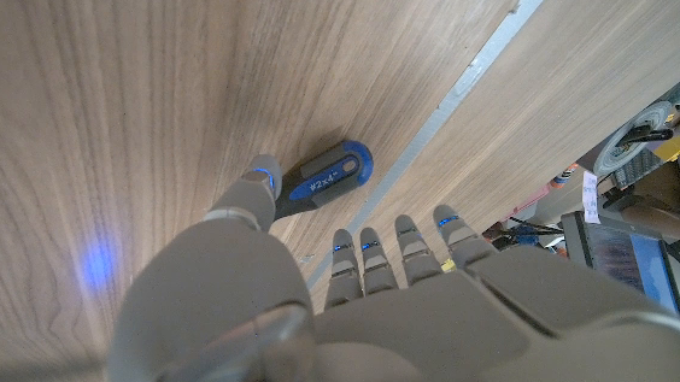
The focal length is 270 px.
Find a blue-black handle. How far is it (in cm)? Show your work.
Pixel: (322, 180)
Endpoints: (309, 161), (330, 201)
Span in the image = sqrt((330 - 309)^2 + (201 - 161)^2) = 45 px
Actual span ≈ 3.2 cm
Distance from the camera = focal length * actual span / span in the image = 270 * 3.2 / 45 = 19.2 cm
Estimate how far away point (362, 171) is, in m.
0.20
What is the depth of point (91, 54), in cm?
12.7
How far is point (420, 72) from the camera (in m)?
0.18
